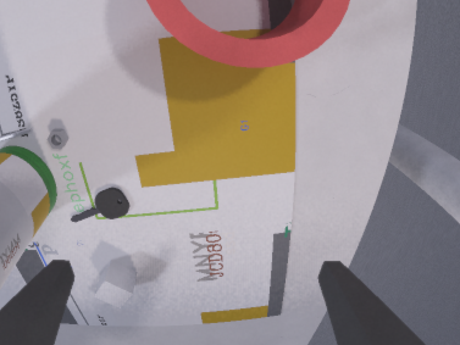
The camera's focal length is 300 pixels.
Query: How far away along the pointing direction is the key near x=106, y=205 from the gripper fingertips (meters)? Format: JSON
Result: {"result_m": 0.111}
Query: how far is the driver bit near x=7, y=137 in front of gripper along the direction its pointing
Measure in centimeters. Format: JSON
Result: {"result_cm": 11.1}
